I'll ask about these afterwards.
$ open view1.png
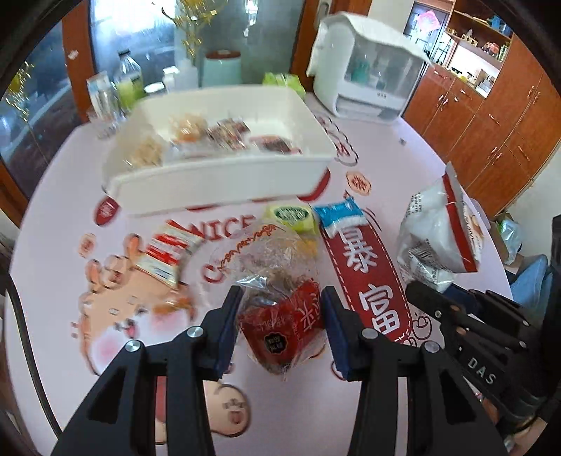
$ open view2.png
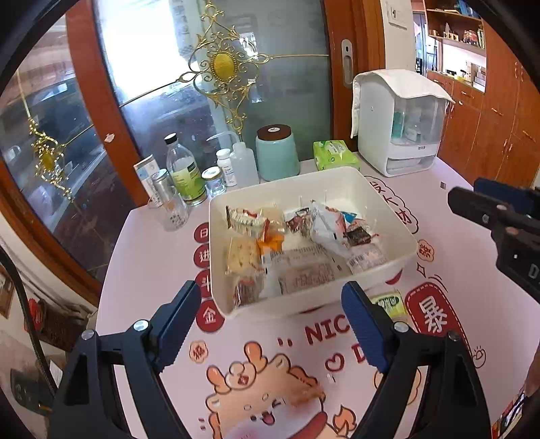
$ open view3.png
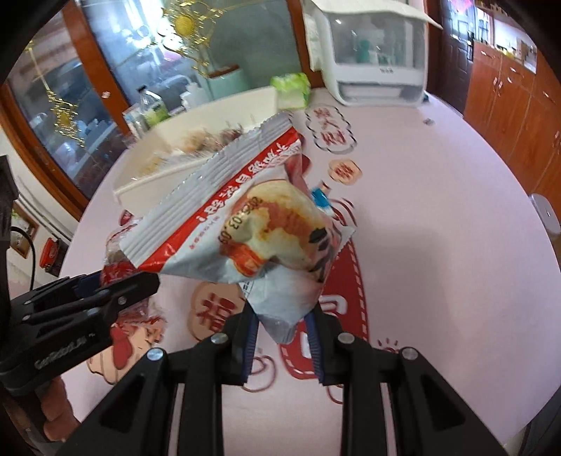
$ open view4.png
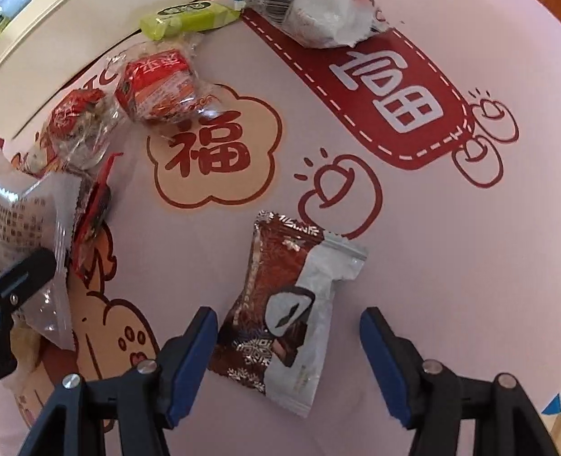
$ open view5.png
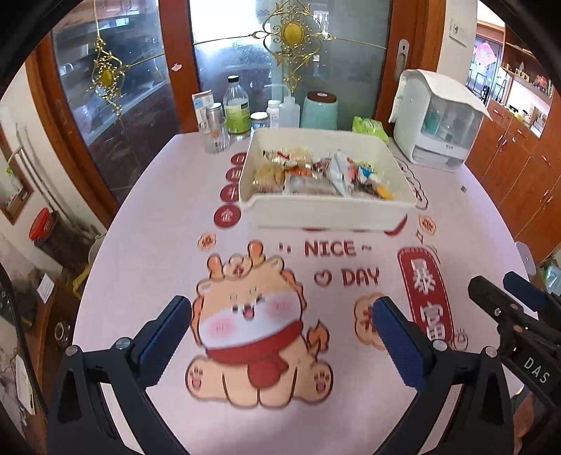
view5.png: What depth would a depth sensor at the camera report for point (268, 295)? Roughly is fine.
0.32 m
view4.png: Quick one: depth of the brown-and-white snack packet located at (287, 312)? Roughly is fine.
0.11 m
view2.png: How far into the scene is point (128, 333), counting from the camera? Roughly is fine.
0.06 m
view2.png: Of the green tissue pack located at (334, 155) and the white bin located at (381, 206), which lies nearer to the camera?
The white bin
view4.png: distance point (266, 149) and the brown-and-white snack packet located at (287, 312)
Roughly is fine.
0.08 m
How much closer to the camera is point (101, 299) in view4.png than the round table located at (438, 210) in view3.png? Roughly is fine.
0.10 m
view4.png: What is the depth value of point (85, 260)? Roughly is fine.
0.14 m
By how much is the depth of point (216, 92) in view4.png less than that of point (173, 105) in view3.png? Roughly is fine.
0.38 m
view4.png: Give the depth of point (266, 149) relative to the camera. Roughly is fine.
0.14 m
